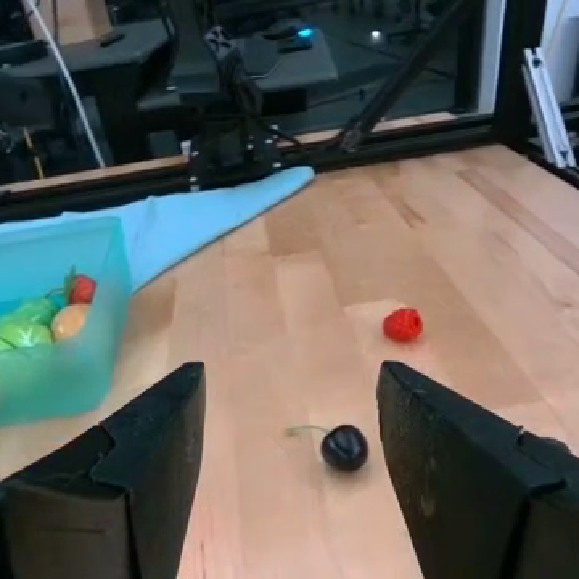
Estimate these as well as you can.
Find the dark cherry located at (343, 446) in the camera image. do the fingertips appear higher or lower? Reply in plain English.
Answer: The fingertips are higher in the camera image.
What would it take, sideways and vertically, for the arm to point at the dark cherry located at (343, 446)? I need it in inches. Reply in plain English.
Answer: 1.6 inches to the right and 4.5 inches down in the gripper's own frame.
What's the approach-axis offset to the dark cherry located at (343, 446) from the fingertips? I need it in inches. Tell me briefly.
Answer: About 5.4 inches, forward only.
